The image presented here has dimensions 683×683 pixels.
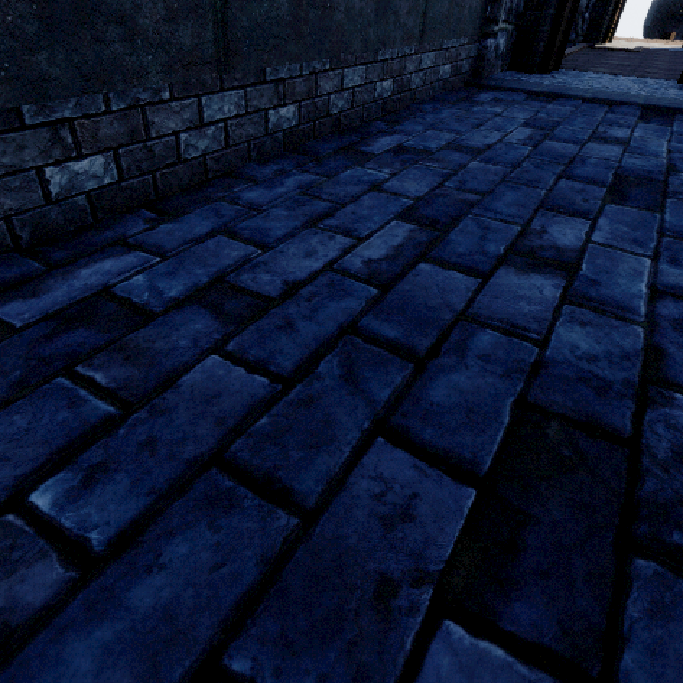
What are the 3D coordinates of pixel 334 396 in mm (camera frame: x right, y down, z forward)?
(-24, 151, 1277)

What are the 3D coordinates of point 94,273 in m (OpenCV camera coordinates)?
(-0.97, -0.26, 1.74)

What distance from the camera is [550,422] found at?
4.27ft

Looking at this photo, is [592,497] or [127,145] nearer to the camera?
[592,497]

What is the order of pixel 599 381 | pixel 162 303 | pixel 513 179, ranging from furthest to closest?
pixel 513 179, pixel 162 303, pixel 599 381

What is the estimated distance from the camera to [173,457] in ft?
3.55

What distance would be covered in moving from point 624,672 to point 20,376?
5.08 feet

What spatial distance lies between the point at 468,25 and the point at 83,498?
20.1 ft

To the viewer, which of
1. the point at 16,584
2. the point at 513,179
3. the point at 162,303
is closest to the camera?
the point at 16,584

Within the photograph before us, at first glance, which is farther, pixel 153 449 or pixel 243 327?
pixel 243 327

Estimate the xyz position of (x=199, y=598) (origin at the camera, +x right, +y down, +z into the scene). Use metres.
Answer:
(-0.26, 0.47, 0.83)

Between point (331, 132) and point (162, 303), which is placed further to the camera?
point (331, 132)

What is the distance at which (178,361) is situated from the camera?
4.52 feet

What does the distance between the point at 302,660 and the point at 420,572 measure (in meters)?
0.28

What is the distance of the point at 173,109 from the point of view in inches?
88.8

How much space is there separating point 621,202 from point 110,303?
278cm

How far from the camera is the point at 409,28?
4.07 m

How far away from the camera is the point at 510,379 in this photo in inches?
54.5

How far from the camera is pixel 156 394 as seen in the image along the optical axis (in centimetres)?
125

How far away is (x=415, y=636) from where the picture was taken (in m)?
0.84

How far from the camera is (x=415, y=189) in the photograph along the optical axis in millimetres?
2711

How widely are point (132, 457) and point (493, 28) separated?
6.68 metres

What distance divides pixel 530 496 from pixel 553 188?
91.4 inches
